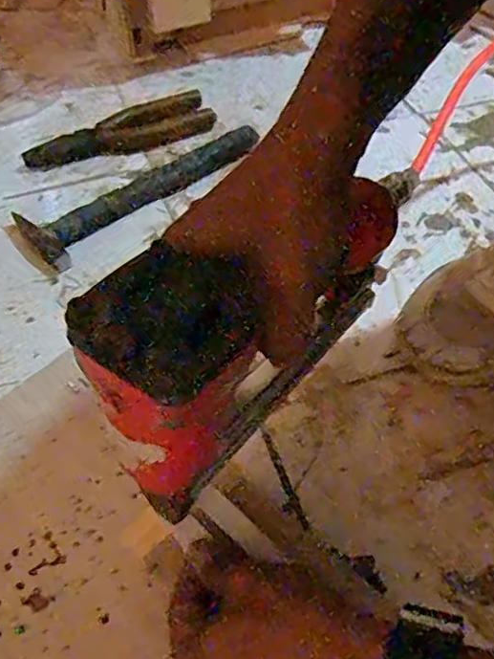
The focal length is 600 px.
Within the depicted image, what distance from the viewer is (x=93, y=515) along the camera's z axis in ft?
1.165

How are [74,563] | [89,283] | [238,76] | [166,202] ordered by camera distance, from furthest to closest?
[238,76], [166,202], [89,283], [74,563]

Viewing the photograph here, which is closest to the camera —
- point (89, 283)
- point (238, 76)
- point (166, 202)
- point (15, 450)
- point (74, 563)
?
point (74, 563)

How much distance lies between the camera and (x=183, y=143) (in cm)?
61.0

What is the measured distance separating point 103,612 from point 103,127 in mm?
456

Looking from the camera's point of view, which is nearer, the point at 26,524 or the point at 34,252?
the point at 26,524

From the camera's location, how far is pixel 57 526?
0.351 meters

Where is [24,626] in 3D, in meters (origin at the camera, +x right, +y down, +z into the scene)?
(-0.119, 0.159, 0.320)

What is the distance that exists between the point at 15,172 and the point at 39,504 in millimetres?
351

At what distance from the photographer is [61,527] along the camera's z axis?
1.151 feet

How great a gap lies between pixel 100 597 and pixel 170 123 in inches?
18.12

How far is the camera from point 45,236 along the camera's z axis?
51.7cm

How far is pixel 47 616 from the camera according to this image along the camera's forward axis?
323mm

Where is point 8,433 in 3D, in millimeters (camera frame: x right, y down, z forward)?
(-155, 68, 389)

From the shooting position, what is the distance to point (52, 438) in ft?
1.269

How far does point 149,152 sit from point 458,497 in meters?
0.424

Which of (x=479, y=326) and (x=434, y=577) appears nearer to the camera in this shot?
(x=434, y=577)

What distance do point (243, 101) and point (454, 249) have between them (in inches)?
11.42

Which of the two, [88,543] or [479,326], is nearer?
[88,543]

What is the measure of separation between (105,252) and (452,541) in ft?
1.129

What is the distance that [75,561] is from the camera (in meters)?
0.340

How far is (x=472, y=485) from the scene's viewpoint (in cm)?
38.6

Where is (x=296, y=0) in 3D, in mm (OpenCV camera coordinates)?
(60, -396, 733)
